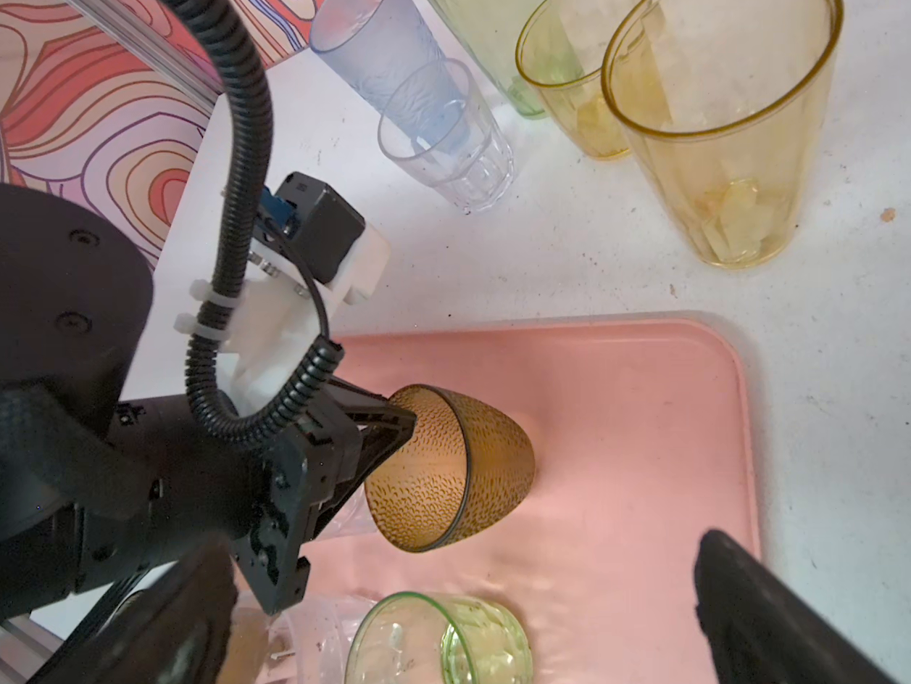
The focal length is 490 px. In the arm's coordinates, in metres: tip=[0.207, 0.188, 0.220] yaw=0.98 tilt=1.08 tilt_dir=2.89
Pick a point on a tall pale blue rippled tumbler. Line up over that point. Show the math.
Tall pale blue rippled tumbler: at (369, 35)
Going straight down, the gripper lands at: (668, 565)
Offset right in the picture ≈ -0.108 m
Offset up in the picture ≈ 0.308 m
Picture right, in the arm's axes = (cos(yaw), sin(yaw)) = (cos(0.98), sin(0.98)) = (0.557, 0.830)
Picture up, in the arm's axes = (-sin(yaw), cos(yaw)) = (-0.830, 0.557)
Move = offset right × picture right + offset up × picture up = -0.108 × (0.557, 0.830) + 0.308 × (-0.830, 0.557) = (-0.316, 0.082) m
New position = tip + move = (0.207, 0.188) + (-0.316, 0.082) = (-0.109, 0.270) m
Length of the move = √((-0.316)² + 0.082²) = 0.326 m
Lined up before the move (within 0.02 m)? 0.326 ≥ 0.02, so no
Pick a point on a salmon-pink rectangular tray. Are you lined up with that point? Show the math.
Salmon-pink rectangular tray: at (621, 395)
Going straight down, the gripper lands at: (668, 565)
Offset right in the picture ≈ -0.009 m
Offset up in the picture ≈ 0.083 m
Picture right, in the arm's axes = (cos(yaw), sin(yaw)) = (cos(0.98), sin(0.98)) = (0.557, 0.830)
Picture up, in the arm's axes = (-sin(yaw), cos(yaw)) = (-0.830, 0.557)
Move = offset right × picture right + offset up × picture up = -0.009 × (0.557, 0.830) + 0.083 × (-0.830, 0.557) = (-0.074, 0.039) m
New position = tip + move = (0.207, 0.188) + (-0.074, 0.039) = (0.133, 0.227) m
Length of the move = √((-0.074)² + 0.039²) = 0.084 m
Lined up (within 0.02 m)? 0.084 ≥ 0.02, so no
